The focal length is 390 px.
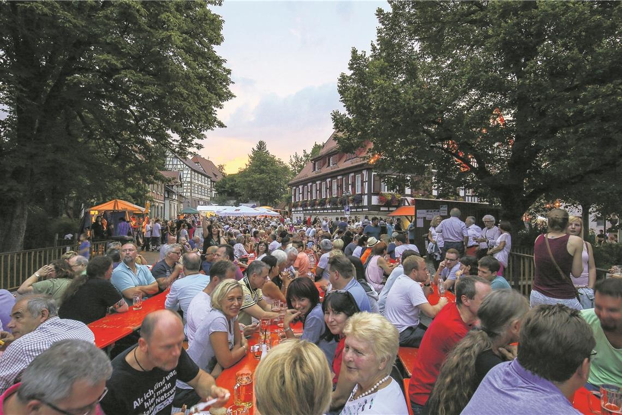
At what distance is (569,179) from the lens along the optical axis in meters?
12.5

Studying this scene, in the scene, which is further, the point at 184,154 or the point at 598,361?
the point at 184,154

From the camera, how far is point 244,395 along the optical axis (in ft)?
9.33

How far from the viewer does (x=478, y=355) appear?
248cm

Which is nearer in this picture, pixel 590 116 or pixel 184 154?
pixel 590 116

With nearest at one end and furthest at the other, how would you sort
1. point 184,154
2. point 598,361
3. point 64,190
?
point 598,361 < point 64,190 < point 184,154

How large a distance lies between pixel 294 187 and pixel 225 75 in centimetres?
3767

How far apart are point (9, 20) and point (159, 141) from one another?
5.70 metres

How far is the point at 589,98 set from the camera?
33.1ft

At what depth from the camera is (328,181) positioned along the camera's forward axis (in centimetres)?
4225

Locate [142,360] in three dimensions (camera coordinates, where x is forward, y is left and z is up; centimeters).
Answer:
(258, 112, -102)

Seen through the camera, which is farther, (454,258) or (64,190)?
(64,190)

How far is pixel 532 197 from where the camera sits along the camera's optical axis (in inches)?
543

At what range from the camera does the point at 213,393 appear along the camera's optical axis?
109 inches

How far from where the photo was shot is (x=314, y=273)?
27.3ft

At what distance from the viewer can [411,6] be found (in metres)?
16.5

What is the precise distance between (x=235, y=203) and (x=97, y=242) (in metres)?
61.4

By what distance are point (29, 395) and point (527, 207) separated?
15.2 m

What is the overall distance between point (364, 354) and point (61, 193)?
43.5 ft

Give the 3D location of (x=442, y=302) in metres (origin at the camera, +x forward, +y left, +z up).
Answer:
(5.02, -1.70, -1.23)

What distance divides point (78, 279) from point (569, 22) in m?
13.1

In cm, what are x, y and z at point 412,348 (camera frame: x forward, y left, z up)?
(452, -118, -164)

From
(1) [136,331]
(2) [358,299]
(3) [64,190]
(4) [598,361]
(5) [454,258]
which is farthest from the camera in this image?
(3) [64,190]
